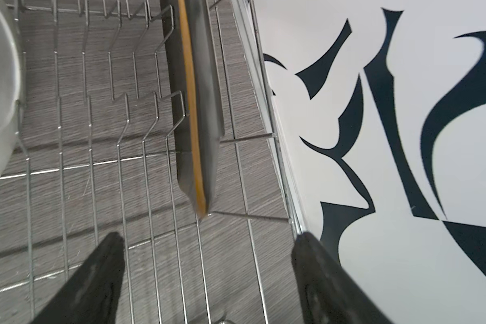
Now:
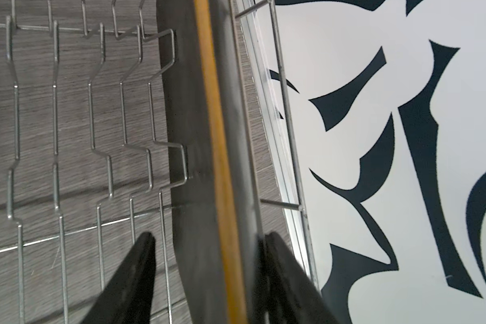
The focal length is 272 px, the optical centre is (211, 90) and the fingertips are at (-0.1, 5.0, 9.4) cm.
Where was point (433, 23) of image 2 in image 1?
out of view
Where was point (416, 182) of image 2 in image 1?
[382, 129]
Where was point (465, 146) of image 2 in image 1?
[414, 90]
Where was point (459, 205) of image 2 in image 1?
[415, 143]
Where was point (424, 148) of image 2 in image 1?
[385, 98]
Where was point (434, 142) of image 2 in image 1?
[392, 92]
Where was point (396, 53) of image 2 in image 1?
[358, 23]
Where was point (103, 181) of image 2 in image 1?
[121, 132]
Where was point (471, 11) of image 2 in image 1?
out of view
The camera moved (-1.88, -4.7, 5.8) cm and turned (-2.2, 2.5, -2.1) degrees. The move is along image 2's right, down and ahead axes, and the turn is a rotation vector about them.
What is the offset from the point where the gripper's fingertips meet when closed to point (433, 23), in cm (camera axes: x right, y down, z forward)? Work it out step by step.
Match in image 1: out of view, so can't triangulate
Depth by eye ~ 23.7 cm
Right of the camera ~ 19.5 cm
Down from the camera ~ -5.5 cm
From the fingertips = (right, down, depth) - fingertips = (19.5, -5.5, 23.7) - (-0.1, 5.0, 9.4) = (19.6, -10.5, 14.3) cm
Between the fingers? no
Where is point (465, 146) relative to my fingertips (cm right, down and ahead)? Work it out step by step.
Match in image 1: (414, 90)
Lens distortion: small
Corrected for the turn = (414, 90) rotated by (2.2, -2.5, 2.1) degrees = (396, 87)
Disparity in x = 396 - 465 = -69 px
Pixels from centre = 396 - 211 = 185 px
Depth = (focal length * move right - pixels from centre * move ahead) / disparity = (272 * (-1.88) - 185 * 5.8) / (-69) = (-511.36 - 1073) / (-69) = -1584.36 / (-69) = 23.0 cm
Right of the camera ~ 21.6 cm
Down from the camera ~ 4.4 cm
From the fingertips = (right, down, depth) - fingertips = (21.6, 4.4, 23.0) - (-0.1, 5.0, 9.4) = (21.7, -0.6, 13.6) cm
Between the fingers? no
